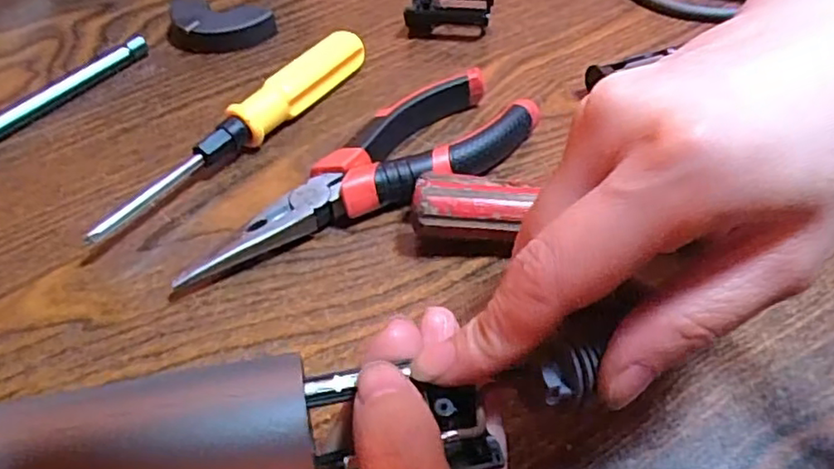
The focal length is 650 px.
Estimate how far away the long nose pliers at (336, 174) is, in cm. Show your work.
Opposite edges: (178, 276), (530, 135)
Physical size parallel to the image plane ≈ 15.1 cm
Apparent size = √((530 − 178)² + (276 − 135)²) = 379 px
Depth = focal length × physical size / apparent size = 650 × 15.1 / 379 = 25.9 cm
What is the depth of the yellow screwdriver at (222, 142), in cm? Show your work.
Opposite edges: (87, 244), (359, 38)
Physical size parallel to the image plane ≈ 15.0 cm
Apparent size = √((359 − 87)² + (244 − 38)²) = 341 px
Depth = focal length × physical size / apparent size = 650 × 15.0 / 341 = 28.6 cm
